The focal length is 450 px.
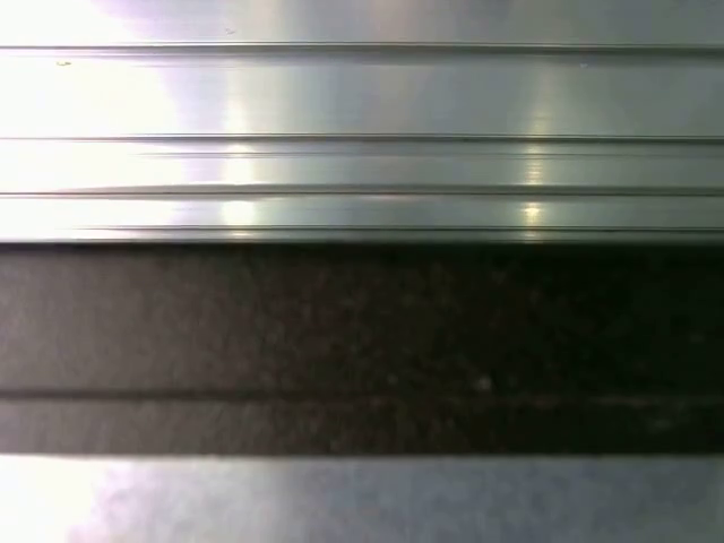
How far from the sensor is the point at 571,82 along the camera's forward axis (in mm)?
196

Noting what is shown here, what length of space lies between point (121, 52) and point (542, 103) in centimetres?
18.7

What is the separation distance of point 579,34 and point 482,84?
0.152 feet

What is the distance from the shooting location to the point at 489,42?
0.19 meters

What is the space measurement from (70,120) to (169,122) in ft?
0.15

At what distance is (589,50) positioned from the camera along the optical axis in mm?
194

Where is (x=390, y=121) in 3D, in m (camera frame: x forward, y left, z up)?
(0.199, -0.014, 0.070)

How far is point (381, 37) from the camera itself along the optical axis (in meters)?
0.19

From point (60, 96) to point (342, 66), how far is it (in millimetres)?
127

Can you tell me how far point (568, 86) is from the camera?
0.20 meters

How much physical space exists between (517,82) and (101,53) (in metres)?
0.18

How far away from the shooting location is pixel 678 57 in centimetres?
19.4

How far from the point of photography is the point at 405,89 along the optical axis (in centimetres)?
19.7

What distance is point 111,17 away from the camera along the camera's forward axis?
194 mm

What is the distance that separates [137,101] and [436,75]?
0.13 m

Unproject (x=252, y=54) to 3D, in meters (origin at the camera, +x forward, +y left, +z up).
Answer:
(0.195, 0.047, 0.099)

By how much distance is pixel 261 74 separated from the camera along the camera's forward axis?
0.643ft

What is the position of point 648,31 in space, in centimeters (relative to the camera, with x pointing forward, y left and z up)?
(19.1, -12.5, 10.7)
